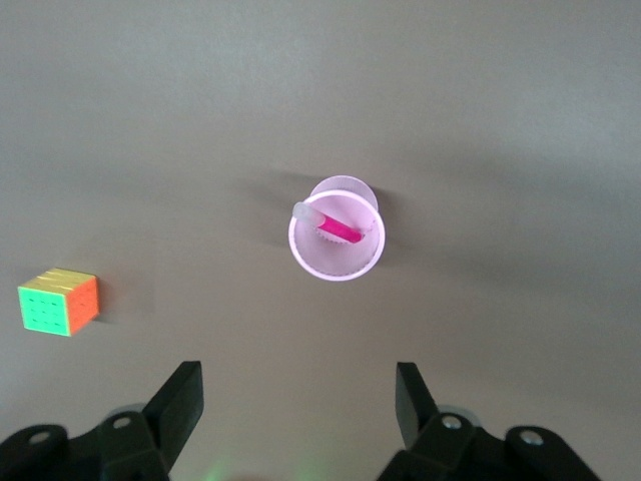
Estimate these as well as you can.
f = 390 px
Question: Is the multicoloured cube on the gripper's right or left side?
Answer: left

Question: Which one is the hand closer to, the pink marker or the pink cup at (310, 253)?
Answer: the pink marker

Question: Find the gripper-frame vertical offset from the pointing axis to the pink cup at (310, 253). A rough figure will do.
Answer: 3 cm up

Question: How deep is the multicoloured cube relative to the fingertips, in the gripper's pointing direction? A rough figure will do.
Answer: about 30 cm

